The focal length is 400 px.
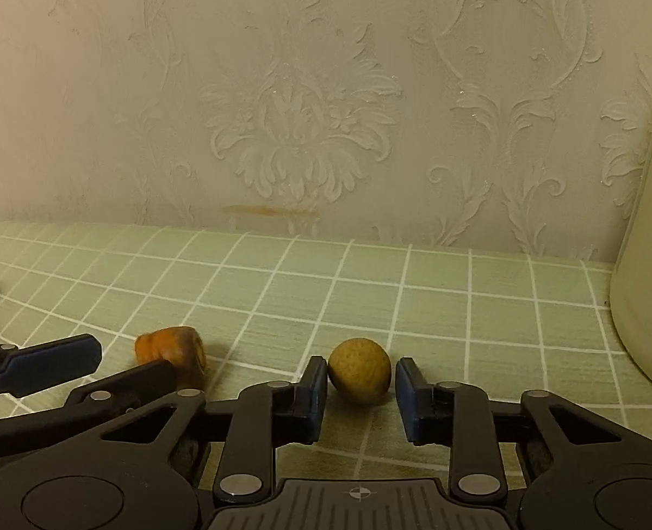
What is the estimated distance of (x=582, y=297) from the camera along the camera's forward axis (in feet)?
0.65

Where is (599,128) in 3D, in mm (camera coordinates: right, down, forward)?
(162, -84, 194)

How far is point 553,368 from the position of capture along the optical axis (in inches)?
6.51

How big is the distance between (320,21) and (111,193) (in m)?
0.25

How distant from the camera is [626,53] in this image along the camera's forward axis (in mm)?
161

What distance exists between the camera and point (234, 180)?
0.971ft

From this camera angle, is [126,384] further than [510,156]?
No

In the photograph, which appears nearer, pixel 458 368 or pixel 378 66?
pixel 458 368

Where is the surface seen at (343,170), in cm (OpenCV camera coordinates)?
(1.1, -6.3, 26.6)

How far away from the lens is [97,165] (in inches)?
12.90

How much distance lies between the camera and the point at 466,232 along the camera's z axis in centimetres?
26.6

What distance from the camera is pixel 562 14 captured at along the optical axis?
0.541ft

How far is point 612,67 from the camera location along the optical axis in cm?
17.0

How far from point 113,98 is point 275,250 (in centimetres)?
19.2

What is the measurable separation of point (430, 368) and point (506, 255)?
0.338 ft

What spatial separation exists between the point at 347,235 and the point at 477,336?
0.13m

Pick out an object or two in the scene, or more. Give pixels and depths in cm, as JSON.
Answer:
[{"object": "round yellow-brown fruit", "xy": [359, 371], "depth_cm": 13.7}, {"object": "counter", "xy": [470, 285], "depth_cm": 21.9}]
